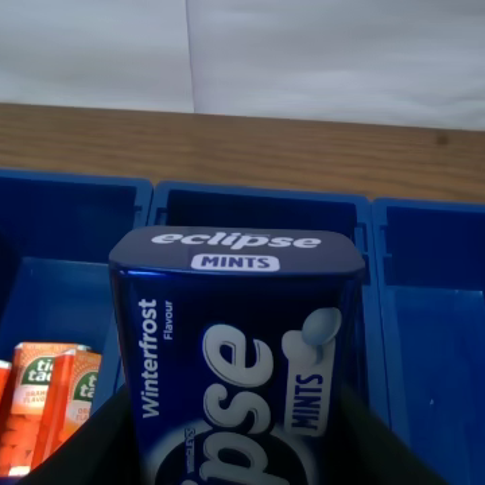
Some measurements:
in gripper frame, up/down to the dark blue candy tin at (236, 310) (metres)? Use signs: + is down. -0.037
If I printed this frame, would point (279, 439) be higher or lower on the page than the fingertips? lower
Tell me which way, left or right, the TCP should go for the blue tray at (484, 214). right
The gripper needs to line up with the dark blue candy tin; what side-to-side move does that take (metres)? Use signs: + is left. 0.001
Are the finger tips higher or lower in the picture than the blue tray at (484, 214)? lower
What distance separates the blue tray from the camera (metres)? 0.206
